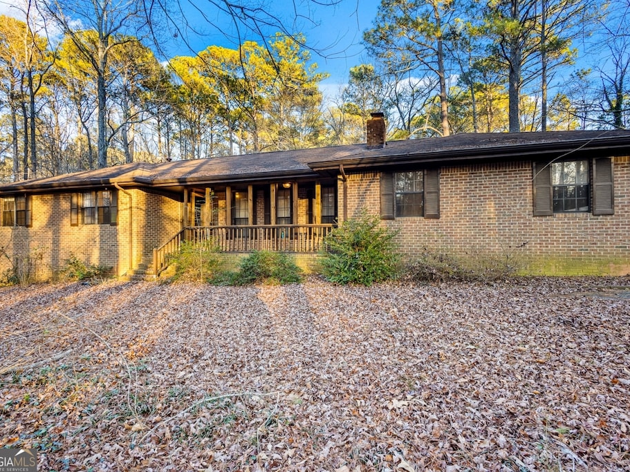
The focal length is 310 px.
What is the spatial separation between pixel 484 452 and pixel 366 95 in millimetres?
22691

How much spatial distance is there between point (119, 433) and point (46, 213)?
12.6 meters

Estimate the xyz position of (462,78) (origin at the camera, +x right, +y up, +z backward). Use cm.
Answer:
(900, 962, -1901)

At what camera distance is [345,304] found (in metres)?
6.01

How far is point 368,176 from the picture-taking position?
911 cm

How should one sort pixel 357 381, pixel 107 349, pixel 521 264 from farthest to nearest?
pixel 521 264 → pixel 107 349 → pixel 357 381

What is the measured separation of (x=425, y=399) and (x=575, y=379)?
59.8 inches

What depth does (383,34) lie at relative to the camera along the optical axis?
53.8ft

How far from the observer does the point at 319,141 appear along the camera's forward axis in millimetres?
22001

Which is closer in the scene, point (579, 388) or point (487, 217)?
point (579, 388)

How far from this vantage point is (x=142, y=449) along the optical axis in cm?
245

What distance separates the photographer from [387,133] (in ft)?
73.4

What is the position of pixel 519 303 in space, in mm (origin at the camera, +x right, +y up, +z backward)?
(3559, -1173, -5414)

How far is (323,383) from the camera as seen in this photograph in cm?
327

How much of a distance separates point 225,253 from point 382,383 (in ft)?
25.5

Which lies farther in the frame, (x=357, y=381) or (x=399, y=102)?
(x=399, y=102)

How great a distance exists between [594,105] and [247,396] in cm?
1585

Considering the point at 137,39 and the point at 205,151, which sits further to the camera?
the point at 205,151

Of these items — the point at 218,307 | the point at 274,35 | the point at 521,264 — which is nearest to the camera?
the point at 274,35

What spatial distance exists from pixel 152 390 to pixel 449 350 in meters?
3.35

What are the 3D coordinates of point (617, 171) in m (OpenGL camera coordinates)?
(7.27, 1.56, -7.43)

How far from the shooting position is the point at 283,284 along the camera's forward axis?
8.22 m

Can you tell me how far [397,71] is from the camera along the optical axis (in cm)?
1830
